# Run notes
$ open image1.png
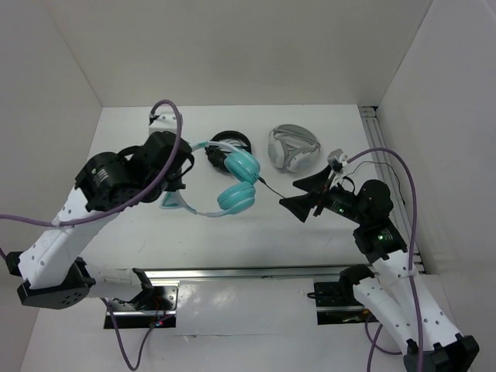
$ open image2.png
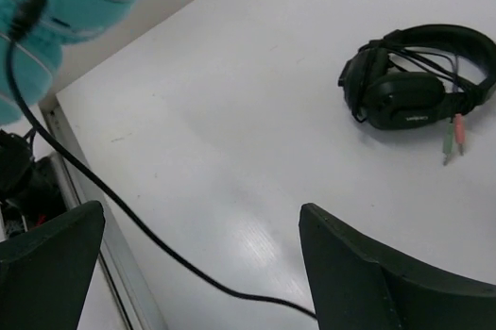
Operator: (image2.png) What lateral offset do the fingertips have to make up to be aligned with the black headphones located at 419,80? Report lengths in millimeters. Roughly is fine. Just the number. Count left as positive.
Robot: -231
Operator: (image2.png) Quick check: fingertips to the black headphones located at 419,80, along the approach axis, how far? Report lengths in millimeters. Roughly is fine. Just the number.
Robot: 253
